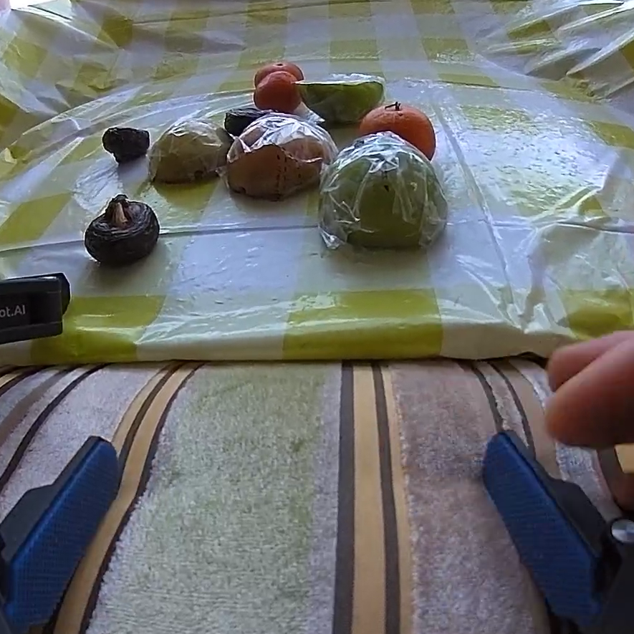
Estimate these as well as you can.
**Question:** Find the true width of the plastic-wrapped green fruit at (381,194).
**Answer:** 5.6 cm

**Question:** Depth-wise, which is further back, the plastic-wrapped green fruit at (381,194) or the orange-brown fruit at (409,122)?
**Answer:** the orange-brown fruit

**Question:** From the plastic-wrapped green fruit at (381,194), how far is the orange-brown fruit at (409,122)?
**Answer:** 6.9 cm

